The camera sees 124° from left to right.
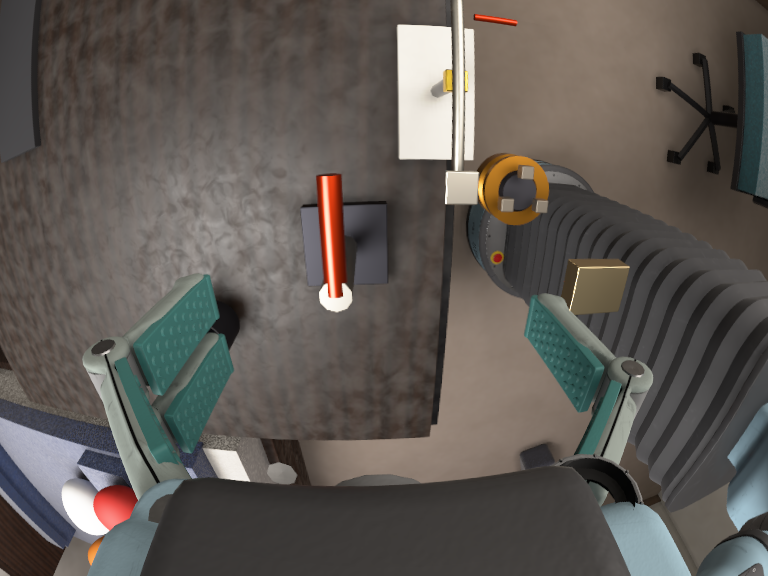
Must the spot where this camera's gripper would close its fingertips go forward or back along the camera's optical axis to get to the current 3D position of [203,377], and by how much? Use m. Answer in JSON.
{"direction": "back", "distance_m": 0.021}

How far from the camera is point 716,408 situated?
31.0 centimetres

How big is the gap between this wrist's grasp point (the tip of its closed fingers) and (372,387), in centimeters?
64.3

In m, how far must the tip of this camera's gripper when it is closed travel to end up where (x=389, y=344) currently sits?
0.573

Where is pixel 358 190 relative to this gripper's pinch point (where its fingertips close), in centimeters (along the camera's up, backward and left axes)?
(17.2, -43.4, 3.8)

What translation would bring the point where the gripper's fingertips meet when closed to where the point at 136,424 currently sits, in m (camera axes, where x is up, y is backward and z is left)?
(-0.014, 0.079, 0.044)

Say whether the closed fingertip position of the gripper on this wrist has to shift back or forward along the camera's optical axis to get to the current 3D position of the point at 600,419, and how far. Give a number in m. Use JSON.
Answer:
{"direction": "back", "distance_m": 0.063}

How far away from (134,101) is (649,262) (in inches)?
37.23

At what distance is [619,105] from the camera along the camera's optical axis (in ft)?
3.768

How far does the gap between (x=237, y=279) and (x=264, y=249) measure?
0.274ft

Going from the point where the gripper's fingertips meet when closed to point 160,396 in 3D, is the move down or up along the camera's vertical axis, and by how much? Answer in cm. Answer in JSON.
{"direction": "down", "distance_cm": 2.3}

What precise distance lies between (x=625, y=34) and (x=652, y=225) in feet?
3.695

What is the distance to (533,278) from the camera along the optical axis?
0.944 meters

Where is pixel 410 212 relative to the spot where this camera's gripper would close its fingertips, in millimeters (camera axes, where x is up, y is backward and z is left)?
(139, -454, -48)

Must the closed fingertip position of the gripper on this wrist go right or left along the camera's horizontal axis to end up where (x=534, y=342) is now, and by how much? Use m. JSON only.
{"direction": "right", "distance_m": 0.061}

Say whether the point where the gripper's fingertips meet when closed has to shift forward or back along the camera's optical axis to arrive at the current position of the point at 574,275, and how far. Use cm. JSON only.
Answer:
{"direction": "forward", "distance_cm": 27.8}

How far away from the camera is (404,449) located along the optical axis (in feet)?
6.294

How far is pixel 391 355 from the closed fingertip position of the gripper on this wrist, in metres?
0.589

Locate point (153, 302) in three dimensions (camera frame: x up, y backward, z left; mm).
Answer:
(-30, -637, 482)

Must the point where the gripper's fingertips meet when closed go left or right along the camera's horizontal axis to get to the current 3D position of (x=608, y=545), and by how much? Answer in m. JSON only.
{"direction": "right", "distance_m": 0.017}
